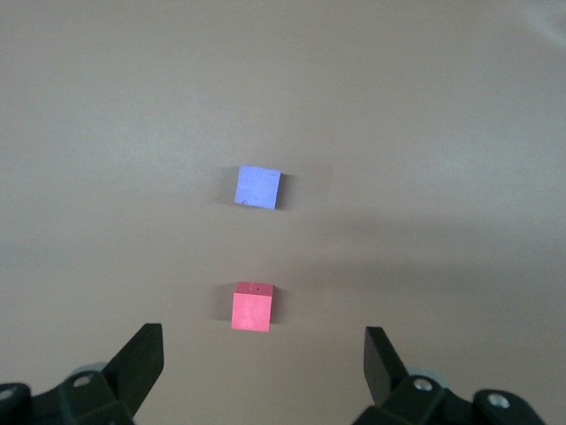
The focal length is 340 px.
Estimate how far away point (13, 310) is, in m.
0.591
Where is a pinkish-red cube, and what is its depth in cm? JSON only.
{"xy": [252, 297], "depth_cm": 53.5}
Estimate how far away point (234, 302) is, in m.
0.535
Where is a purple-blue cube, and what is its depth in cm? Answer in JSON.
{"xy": [258, 183], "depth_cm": 51.8}
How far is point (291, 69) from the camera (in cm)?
55.7
